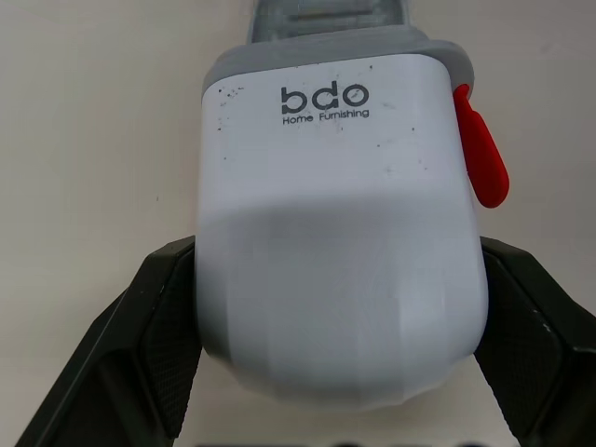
Operator: Checking: how far is the spot at (x=237, y=256) from my camera right now (cm)?
Robot: 7.1 cm
Operator: Based on this photo, what's the distance between the spot at (x=237, y=256) and the spot at (x=321, y=277) (cm)?
Robot: 1.7 cm
Operator: Depth estimate for the spot at (x=418, y=329), please. [cm]
Robot: 6.6 cm
Operator: is the spot at (x=467, y=111) behind the spot at (x=321, y=277) depth-wise
Robot: yep
